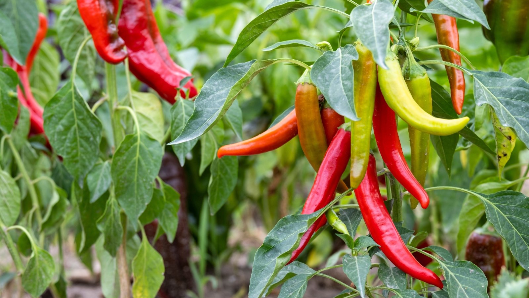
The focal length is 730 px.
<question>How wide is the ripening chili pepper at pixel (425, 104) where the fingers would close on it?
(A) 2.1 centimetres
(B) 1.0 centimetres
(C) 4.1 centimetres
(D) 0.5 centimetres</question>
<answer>(A)</answer>
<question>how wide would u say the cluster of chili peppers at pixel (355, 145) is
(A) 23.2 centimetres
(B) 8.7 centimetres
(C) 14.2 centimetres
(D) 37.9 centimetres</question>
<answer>(A)</answer>
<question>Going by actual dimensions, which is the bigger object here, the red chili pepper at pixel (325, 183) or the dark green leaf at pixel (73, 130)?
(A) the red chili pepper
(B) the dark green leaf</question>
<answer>(A)</answer>
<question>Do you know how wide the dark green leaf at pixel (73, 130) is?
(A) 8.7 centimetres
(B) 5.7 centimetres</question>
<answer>(B)</answer>
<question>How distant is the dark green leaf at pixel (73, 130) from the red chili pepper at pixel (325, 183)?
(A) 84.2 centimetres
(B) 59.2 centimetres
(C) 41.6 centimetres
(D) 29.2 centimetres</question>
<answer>(D)</answer>
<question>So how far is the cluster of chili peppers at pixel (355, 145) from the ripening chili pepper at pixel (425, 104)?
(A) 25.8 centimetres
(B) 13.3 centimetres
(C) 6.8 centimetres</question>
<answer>(C)</answer>
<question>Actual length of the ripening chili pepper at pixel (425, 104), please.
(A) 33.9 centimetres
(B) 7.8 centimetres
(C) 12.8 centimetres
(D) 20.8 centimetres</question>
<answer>(C)</answer>
